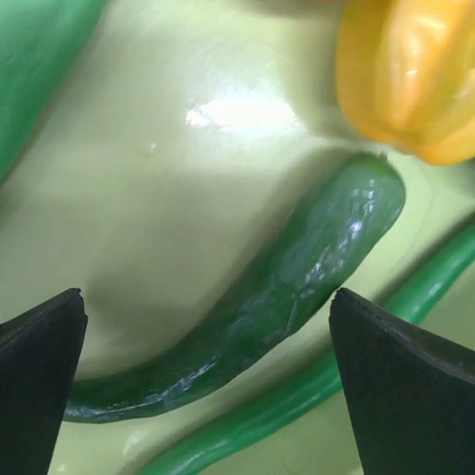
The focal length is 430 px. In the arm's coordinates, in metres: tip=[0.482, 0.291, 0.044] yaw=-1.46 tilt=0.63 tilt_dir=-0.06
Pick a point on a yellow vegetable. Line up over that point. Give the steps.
Yellow vegetable: at (454, 64)
Spot straight below the gripper: (201, 279)
Offset right in the picture ≈ 0.063 m
Offset up in the picture ≈ 0.072 m
Picture right, in the arm's axes = (cos(yaw), sin(yaw)) = (cos(-1.46), sin(-1.46)) = (0.111, -0.994)
Picture up, in the arm's axes = (-sin(yaw), cos(yaw)) = (0.994, 0.111)
Move = offset right * picture right + offset up * picture up = 0.063 * (0.111, -0.994) + 0.072 * (0.994, 0.111) = (0.079, -0.055) m
Target = tip + move = (0.482, 0.291) + (0.079, -0.055) = (0.561, 0.236) m
Length of the move = sqrt(0.079^2 + (-0.055)^2) = 0.096 m
Lined up already (within 0.02 m)? 0.096 >= 0.02, so no
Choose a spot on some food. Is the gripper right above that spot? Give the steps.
Food: at (343, 215)
Spot straight below the gripper: (201, 279)
Offset right in the picture ≈ 0.045 m
Offset up in the picture ≈ 0.029 m
Picture right, in the arm's axes = (cos(yaw), sin(yaw)) = (cos(-1.46), sin(-1.46)) = (0.111, -0.994)
Picture up, in the arm's axes = (-sin(yaw), cos(yaw)) = (0.994, 0.111)
Move = offset right * picture right + offset up * picture up = 0.045 * (0.111, -0.994) + 0.029 * (0.994, 0.111) = (0.034, -0.042) m
Target = tip + move = (0.482, 0.291) + (0.034, -0.042) = (0.516, 0.249) m
Length of the move = sqrt(0.034^2 + (-0.042)^2) = 0.054 m
Lined up (within 0.02 m)? 0.054 >= 0.02, so no
